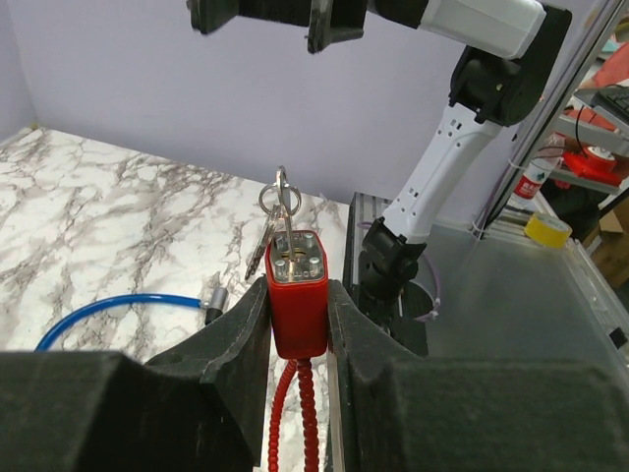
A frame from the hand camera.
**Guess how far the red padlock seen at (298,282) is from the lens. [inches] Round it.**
Roughly 4 inches from the viewpoint.

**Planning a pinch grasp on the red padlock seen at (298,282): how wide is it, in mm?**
Probably around 17 millimeters.

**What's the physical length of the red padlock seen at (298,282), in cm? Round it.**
Around 4 centimeters, longest side.

